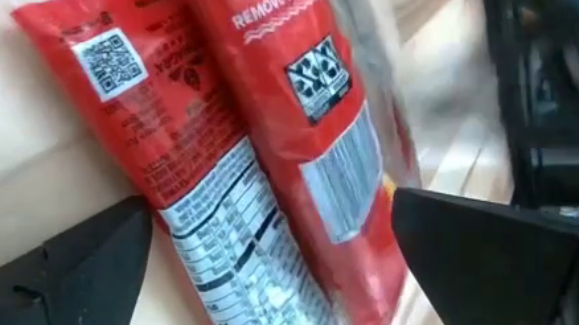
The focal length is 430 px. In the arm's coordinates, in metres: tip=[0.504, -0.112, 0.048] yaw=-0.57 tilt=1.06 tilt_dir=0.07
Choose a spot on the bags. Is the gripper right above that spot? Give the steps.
Bags: pixel (254, 119)
Going straight down, the gripper lands at: (270, 210)
Offset right in the picture ≈ -0.013 m
Offset up in the picture ≈ 0.021 m
Picture right, in the arm's axes = (cos(yaw), sin(yaw)) = (cos(-0.57), sin(-0.57)) = (0.842, -0.540)
Picture up, in the arm's axes = (-sin(yaw), cos(yaw)) = (0.540, 0.842)
Move = offset right × picture right + offset up × picture up = -0.013 × (0.842, -0.540) + 0.021 × (0.540, 0.842) = (0.000, 0.025) m
Target = tip + move = (0.504, -0.112) + (0.000, 0.025) = (0.504, -0.087) m
Length of the move = √(0.000² + 0.025²) = 0.025 m
Lined up (within 0.02 m)? 0.025 ≥ 0.02, so no
